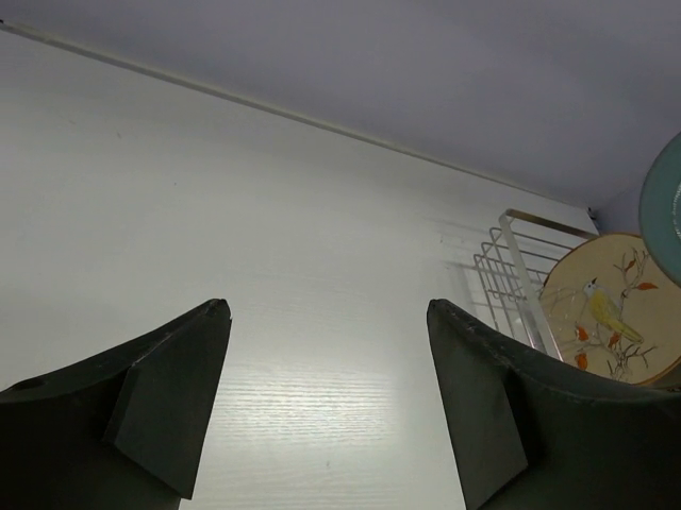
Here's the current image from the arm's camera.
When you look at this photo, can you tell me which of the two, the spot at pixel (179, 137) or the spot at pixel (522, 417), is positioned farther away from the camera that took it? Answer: The spot at pixel (179, 137).
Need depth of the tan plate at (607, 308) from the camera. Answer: ~515 millimetres.
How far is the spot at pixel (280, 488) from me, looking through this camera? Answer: ~348 millimetres.
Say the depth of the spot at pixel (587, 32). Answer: ~620 millimetres.
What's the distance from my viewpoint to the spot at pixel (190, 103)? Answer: ~585 millimetres.
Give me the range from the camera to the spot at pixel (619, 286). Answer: ~510 millimetres.
